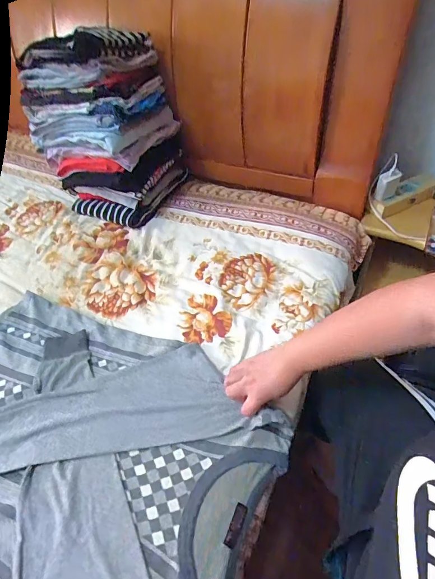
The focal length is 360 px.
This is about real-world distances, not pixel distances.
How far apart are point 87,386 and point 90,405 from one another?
0.04 meters

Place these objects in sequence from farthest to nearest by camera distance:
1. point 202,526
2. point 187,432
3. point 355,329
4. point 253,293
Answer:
point 253,293 > point 187,432 > point 202,526 > point 355,329

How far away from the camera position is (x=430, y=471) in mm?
246

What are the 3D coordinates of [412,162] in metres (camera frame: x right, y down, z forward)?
(0.524, -0.342, 0.977)

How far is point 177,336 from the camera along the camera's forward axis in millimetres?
680

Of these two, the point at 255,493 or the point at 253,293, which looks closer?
the point at 255,493

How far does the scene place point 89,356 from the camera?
661 millimetres

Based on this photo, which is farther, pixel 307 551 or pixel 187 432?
pixel 307 551

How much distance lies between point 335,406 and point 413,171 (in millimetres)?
721

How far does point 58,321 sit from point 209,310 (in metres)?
0.30

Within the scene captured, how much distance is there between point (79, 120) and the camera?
737 millimetres

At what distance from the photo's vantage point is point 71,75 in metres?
0.71

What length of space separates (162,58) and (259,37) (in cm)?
24.6

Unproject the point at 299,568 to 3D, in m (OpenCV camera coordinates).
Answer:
(0.184, 0.625, 0.816)

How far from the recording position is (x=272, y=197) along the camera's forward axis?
885 millimetres

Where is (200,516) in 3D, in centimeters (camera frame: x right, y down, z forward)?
(-2.2, 30.8, 49.3)

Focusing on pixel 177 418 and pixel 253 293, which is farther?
pixel 253 293

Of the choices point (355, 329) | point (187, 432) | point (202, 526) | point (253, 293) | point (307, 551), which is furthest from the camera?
point (307, 551)

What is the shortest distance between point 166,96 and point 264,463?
0.81 metres

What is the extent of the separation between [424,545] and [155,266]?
0.67 m

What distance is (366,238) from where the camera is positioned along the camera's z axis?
2.714 ft

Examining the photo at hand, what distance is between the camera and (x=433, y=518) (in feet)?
0.75

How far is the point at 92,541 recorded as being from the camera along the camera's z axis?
18.45 inches
